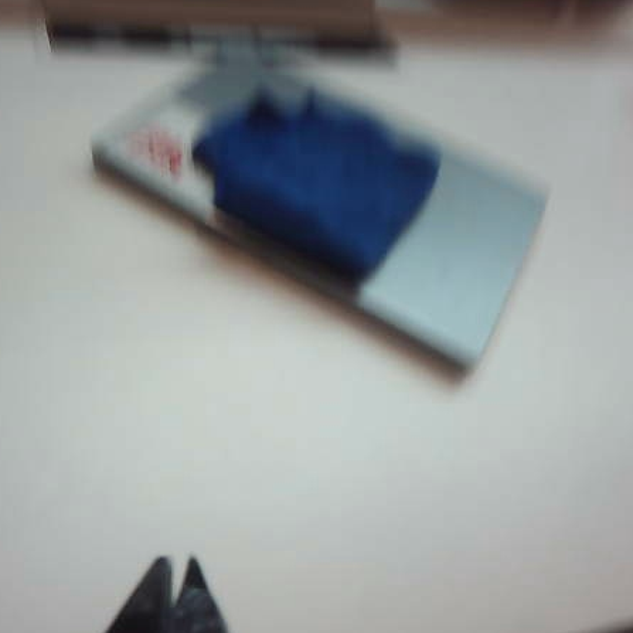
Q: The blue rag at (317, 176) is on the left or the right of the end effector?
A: right
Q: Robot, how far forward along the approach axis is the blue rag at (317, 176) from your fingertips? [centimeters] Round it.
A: ~42cm
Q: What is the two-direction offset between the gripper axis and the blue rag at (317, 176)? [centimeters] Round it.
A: 6cm to the right and 6cm down
